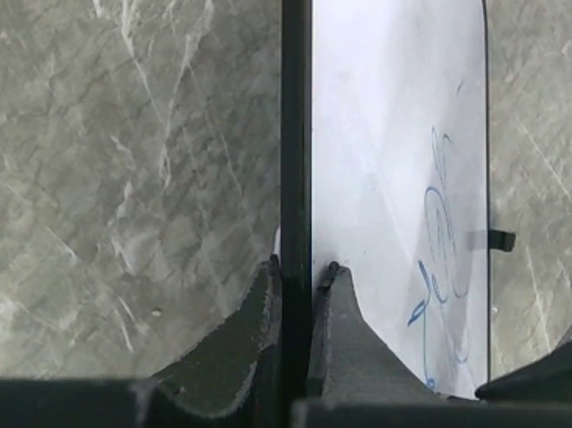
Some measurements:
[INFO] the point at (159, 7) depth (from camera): 318 mm
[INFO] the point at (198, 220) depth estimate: 335 mm
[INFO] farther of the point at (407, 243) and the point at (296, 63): the point at (407, 243)
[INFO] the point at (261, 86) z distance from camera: 345 mm
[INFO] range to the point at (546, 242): 456 mm
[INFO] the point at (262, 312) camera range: 109 mm
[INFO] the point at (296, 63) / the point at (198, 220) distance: 207 mm
